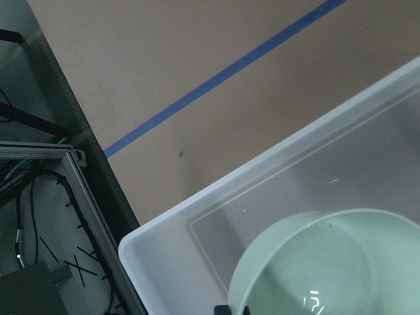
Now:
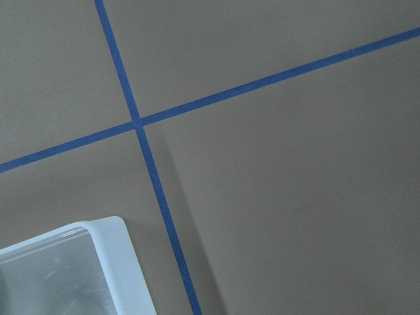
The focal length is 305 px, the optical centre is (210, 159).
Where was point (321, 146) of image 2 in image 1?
out of view
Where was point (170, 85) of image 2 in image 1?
out of view
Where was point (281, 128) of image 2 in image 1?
out of view
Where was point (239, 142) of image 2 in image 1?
out of view
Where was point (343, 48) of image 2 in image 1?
out of view
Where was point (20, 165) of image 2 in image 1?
[306, 26]
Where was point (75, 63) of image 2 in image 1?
out of view
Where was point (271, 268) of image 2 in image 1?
out of view
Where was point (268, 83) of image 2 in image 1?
out of view
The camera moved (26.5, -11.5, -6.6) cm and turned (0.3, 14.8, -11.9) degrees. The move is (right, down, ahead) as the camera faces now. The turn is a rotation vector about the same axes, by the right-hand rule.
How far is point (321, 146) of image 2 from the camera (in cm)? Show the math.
Same point in image 1: out of view, so can't triangulate
Depth: about 35.4 cm
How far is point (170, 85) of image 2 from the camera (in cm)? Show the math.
Same point in image 1: out of view, so can't triangulate
Depth: about 36.2 cm
